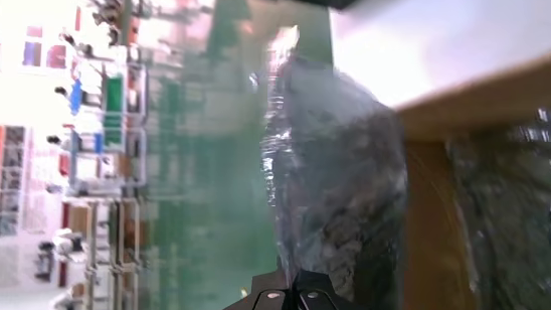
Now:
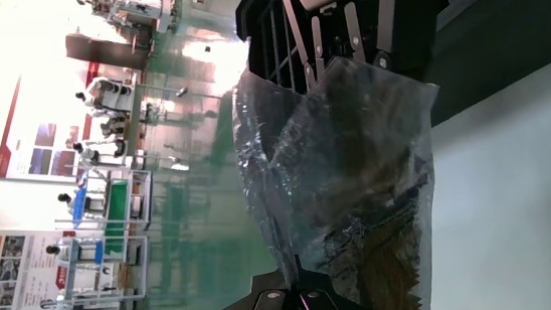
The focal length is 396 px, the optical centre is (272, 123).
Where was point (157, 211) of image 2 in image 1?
[154, 107]
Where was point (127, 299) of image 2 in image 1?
[128, 186]
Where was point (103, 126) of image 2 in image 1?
[94, 15]
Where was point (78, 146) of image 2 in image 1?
[70, 39]
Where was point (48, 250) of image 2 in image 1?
[49, 140]
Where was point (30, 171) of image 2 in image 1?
[23, 63]
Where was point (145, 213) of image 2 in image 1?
[141, 108]
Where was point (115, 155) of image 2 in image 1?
[108, 46]
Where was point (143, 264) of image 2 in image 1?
[142, 155]
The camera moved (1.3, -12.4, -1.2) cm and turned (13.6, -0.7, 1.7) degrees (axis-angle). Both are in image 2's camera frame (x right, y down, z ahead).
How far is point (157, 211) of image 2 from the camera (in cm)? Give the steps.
Same point in image 1: (154, 107)
Lens distortion: small
With the camera's turn undone = (154, 107) rotated by (-13.6, 0.7, -1.7) degrees = (158, 205)
Parallax in y = 205 - 211 = -6 px, too small to triangulate
Depth by eye: about 619.0 cm
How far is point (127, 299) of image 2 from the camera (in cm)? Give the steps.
Same point in image 1: (128, 186)
Lens distortion: small
With the camera's turn undone = (128, 186) rotated by (-13.6, 0.7, -1.7) degrees = (127, 292)
Parallax in y = 292 - 299 = -7 px, too small to triangulate
Depth by eye: about 586.4 cm
